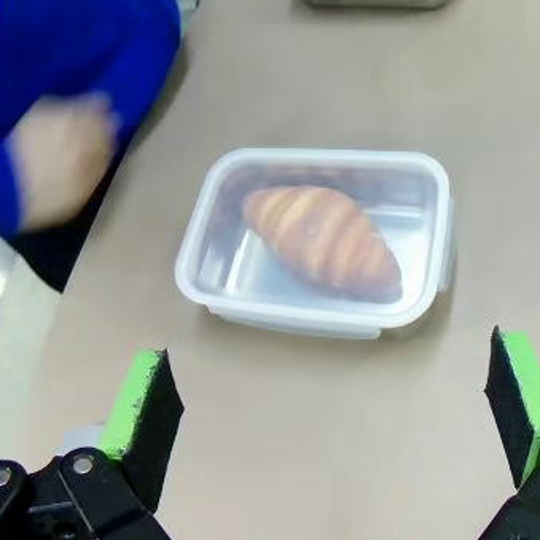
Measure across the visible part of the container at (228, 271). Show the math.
Actual size ≈ 19.5 cm
Edge pixels: (183, 239), (452, 247)
Size in pixels = √((452 − 183)² + (247 − 239)²) = 269 px
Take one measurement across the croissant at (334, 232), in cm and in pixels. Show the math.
Actual size ≈ 6.6 cm
Edge pixels: (295, 272), (358, 209)
Size in pixels = √((358 − 295)² + (272 − 209)²) = 89 px
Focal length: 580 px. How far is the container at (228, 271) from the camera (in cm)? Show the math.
Distance = focal length × actual size / size in pixels = 580 × 19.5 / 269 = 42.0 cm
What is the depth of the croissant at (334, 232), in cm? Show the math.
Distance = focal length × actual size / size in pixels = 580 × 6.6 / 89 = 43.0 cm
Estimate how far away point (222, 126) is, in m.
0.56
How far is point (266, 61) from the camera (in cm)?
59.8
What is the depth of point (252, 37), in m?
0.62
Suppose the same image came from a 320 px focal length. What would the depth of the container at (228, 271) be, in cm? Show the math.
Distance = focal length × actual size / size in pixels = 320 × 19.5 / 269 = 23.2 cm
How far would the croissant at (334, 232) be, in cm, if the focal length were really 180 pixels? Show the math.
Distance = focal length × actual size / size in pixels = 180 × 6.6 / 89 = 13.3 cm
